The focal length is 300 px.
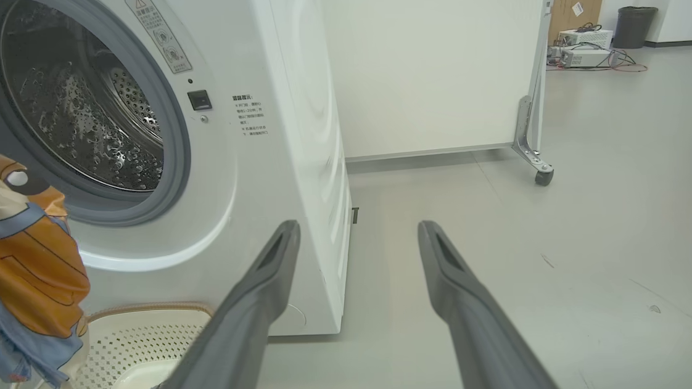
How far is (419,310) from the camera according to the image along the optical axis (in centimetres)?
62.4

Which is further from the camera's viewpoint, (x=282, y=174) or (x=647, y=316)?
(x=647, y=316)

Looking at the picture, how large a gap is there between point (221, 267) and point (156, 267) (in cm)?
11.1

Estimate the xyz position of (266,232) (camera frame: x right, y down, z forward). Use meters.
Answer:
(-0.118, 0.054, 0.433)

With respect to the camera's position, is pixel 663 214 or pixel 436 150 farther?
pixel 436 150

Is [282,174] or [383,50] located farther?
[383,50]

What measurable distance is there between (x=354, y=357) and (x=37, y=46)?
2.309ft

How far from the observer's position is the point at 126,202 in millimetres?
475

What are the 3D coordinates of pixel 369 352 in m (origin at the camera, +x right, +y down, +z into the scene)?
(0.044, 0.306, 0.554)

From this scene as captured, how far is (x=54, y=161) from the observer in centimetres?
45.6

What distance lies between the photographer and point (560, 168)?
1055 mm

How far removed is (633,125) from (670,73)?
1208 mm

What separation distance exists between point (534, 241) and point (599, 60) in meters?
2.791

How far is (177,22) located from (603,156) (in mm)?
1353

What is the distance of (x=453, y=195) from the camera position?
3.313ft

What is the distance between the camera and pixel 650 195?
2.777 ft

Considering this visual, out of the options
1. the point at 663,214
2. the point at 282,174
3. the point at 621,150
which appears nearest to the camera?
the point at 282,174

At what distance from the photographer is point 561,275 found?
64.9 cm

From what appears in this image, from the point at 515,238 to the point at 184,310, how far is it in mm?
783

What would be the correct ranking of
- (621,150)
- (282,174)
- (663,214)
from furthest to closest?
1. (621,150)
2. (663,214)
3. (282,174)

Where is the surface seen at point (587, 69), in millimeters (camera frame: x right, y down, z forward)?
(1898, -987, 2406)

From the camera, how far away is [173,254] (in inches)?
19.02

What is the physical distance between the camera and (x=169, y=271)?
47.9cm
